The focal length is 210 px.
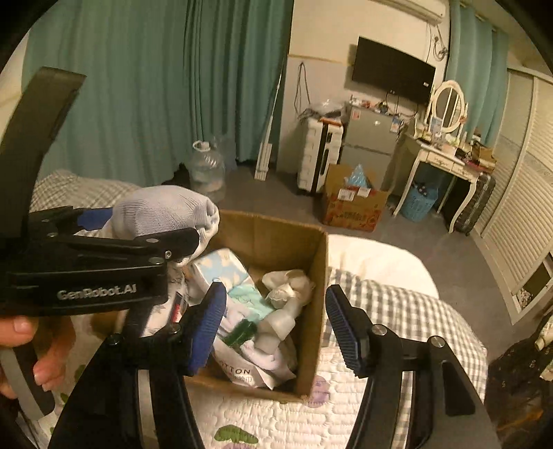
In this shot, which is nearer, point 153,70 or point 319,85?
point 153,70

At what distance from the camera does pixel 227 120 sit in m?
1.853

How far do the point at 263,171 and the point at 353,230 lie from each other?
0.986m

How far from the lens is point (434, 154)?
1.261m

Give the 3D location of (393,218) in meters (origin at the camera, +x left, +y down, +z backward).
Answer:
(-1.046, -0.118, -1.695)

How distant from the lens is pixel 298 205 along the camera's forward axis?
1698 mm

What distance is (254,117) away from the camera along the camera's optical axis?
1.846 meters

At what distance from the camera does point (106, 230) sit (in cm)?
13.1

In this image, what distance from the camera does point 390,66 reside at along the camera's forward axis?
3.893 feet

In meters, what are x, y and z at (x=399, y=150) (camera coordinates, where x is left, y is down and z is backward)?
(-1.153, -0.756, -1.643)

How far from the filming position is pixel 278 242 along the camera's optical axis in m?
0.258

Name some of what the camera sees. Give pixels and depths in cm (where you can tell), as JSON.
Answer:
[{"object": "box", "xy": [318, 276]}, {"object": "floral quilt", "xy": [276, 414], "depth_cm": 18.6}, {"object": "blue-and-white pack", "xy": [221, 269], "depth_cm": 23.9}, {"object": "white plastic bottle", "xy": [280, 323]}]

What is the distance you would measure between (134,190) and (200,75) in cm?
182.6

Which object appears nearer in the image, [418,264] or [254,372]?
[254,372]

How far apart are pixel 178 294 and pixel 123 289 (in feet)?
0.514

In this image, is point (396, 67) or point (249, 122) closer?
point (396, 67)

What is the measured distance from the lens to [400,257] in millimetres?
449

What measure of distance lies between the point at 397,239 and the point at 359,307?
4.801 feet
